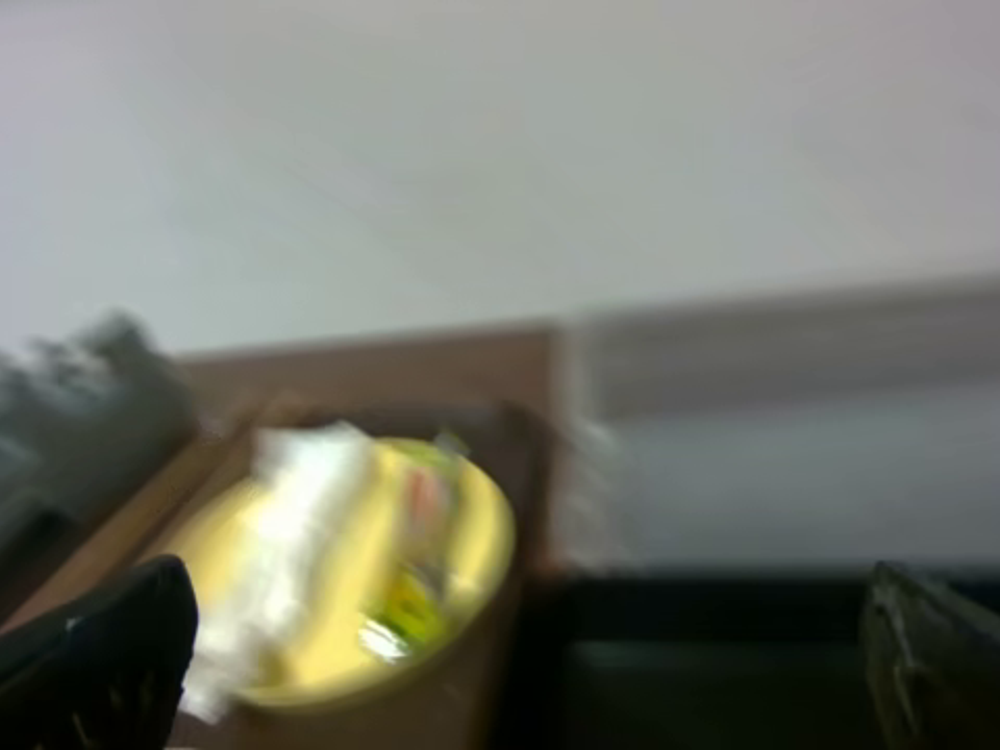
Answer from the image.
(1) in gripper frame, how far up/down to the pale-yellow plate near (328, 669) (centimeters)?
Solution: It's 18.2 cm down in the gripper's frame.
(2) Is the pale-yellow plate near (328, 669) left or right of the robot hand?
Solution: Left, no doubt.
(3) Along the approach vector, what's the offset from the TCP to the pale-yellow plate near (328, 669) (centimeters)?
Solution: 15.2 cm ahead.
